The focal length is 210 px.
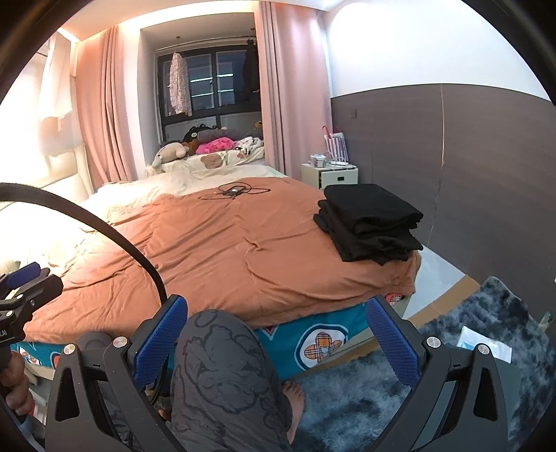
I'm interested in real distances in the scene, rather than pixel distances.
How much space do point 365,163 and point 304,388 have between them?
6.183 feet

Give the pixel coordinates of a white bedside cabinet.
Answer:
(330, 176)

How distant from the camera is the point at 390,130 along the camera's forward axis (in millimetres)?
1501

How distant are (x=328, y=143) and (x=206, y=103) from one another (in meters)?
1.594

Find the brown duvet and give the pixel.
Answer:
(243, 243)

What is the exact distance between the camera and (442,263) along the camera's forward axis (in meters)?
1.160

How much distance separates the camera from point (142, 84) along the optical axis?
1.377 metres

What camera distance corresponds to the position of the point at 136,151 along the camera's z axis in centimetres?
150.3

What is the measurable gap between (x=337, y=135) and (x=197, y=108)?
1712mm

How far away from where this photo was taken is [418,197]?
1.419 meters

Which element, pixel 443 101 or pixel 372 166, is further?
pixel 372 166

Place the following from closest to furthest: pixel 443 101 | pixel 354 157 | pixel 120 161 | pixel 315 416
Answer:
pixel 315 416 → pixel 443 101 → pixel 120 161 → pixel 354 157

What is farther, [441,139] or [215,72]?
[215,72]

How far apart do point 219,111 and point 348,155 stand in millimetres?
1645

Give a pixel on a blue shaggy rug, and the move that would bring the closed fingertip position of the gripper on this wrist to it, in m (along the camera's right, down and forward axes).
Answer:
(389, 377), offset (0.400, 0.466, 0.473)

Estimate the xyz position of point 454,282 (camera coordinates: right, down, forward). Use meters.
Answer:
(1.033, 0.266, 0.971)

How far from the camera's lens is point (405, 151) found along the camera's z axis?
56.53 inches

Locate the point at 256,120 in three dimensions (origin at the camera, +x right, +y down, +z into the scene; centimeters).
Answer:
(-26.8, -149.5, 256.1)

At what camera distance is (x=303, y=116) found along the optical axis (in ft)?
5.917

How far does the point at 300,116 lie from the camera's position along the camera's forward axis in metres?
1.788
